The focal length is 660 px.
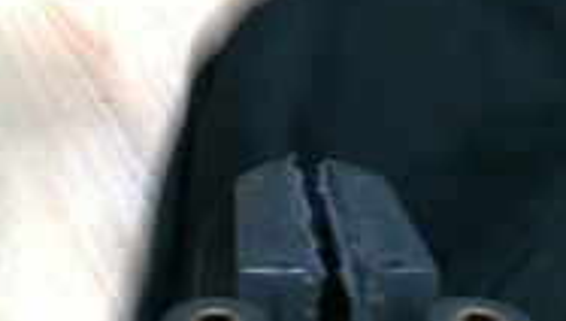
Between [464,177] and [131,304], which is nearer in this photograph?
[131,304]

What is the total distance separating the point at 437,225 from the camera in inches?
8.73

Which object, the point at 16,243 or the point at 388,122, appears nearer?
the point at 16,243

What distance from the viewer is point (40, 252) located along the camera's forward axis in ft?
0.658

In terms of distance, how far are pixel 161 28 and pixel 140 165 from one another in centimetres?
7.4

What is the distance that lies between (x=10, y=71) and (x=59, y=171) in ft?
0.188

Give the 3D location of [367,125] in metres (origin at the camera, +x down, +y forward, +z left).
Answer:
(-0.012, 0.241, -0.030)

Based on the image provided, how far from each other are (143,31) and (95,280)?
11.8 cm

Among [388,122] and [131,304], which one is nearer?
[131,304]

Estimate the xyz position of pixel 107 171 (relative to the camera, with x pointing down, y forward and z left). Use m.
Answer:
(0.004, 0.223, 0.060)

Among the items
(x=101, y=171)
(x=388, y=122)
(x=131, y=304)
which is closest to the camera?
(x=131, y=304)

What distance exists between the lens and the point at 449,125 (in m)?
0.248

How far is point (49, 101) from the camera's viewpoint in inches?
9.54

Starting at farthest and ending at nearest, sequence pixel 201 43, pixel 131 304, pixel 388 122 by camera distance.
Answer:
pixel 201 43 > pixel 388 122 > pixel 131 304

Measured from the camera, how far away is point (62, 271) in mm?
197

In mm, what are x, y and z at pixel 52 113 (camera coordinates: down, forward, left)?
(-17, 239, 85)

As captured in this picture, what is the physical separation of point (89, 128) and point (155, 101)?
27mm

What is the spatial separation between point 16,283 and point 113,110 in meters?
0.076

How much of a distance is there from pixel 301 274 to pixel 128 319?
0.402 feet

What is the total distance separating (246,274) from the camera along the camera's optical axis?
3.16 inches

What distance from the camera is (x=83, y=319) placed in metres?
0.188

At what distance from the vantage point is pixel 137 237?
0.679 ft

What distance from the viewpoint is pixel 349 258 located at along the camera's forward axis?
0.086 meters
